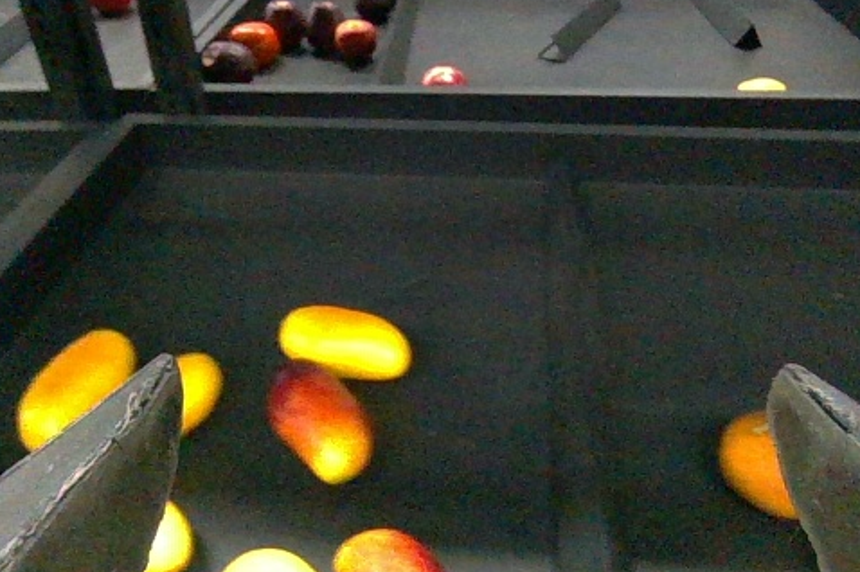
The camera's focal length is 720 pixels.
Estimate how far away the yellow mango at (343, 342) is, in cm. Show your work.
Physical size: about 12.4 cm
Edges: (278, 332), (413, 354)
Size in the image = sqrt((413 - 278)^2 + (354 - 332)^2) = 137 px
Distance from the camera = focal length * physical size / size in the image = 720 * 12.4 / 137 = 65.2 cm
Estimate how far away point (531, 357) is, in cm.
66.1
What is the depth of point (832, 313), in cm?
70.3
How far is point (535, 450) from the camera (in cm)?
56.9
